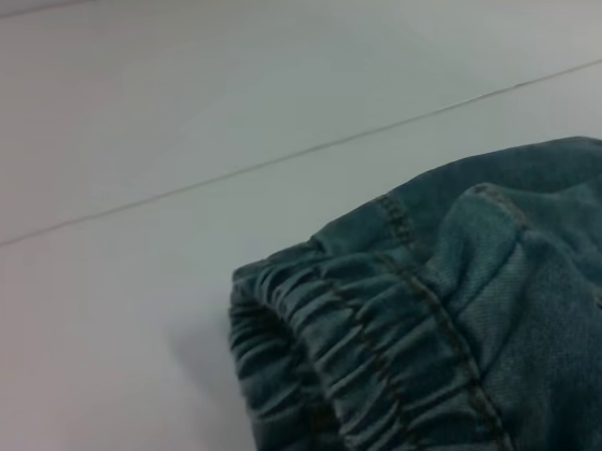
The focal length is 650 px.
(1) Distance of the point at x=77, y=322 from the lens? Use m. Number only.
Solution: 0.339
(2) How far away does the point at x=263, y=223 sit from the point where this was shot? Use m. Number only.
Solution: 0.402
(3) What is the depth value of the point at x=95, y=229? Use m. Number only.
Solution: 0.412
(4) Need depth of the point at x=371, y=10 from the camera. Use m. Number only.
Solution: 0.772
(5) Please report the distance between the lens and the point at x=220, y=30. Use m. Number only.
Solution: 0.751
(6) what is distance of the point at x=83, y=78 to the camera
Use m. Number only.
Solution: 0.653
